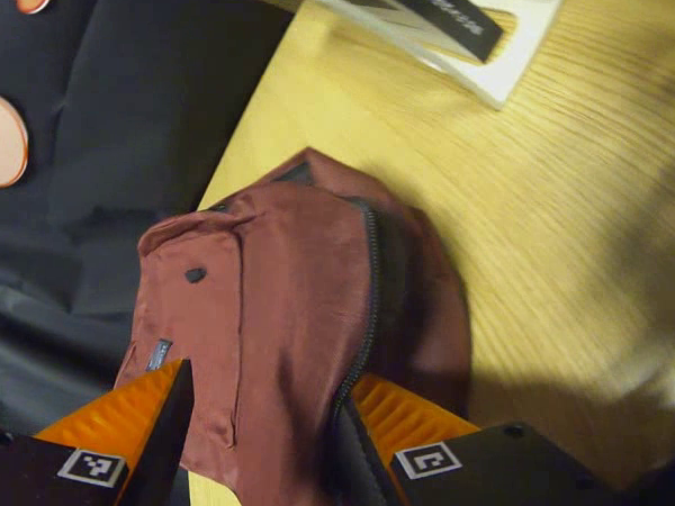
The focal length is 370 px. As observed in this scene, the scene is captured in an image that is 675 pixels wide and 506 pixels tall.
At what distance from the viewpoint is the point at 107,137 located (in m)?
0.529

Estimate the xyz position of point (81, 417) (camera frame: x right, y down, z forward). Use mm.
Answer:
(-73, 62, 80)

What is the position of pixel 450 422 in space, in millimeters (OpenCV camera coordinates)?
(40, 61, 101)

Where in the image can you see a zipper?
(372,300)

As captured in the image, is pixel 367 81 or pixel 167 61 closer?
pixel 367 81

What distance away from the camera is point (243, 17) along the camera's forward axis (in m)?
0.472

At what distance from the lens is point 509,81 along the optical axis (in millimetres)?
160

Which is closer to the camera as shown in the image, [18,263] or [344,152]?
[344,152]

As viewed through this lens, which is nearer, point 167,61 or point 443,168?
point 443,168

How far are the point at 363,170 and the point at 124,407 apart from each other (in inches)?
9.59

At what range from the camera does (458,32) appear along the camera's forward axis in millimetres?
154

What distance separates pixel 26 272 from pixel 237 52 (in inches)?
29.59

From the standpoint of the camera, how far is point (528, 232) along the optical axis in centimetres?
15.8

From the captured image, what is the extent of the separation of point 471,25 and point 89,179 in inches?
28.52

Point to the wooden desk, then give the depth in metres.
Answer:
(536,199), 0.157 metres

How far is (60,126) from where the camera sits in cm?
46.3

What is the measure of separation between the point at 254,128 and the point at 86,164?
14.05 inches

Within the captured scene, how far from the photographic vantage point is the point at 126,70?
44.3cm

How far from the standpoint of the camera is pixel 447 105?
0.213m

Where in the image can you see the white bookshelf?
[520,27]
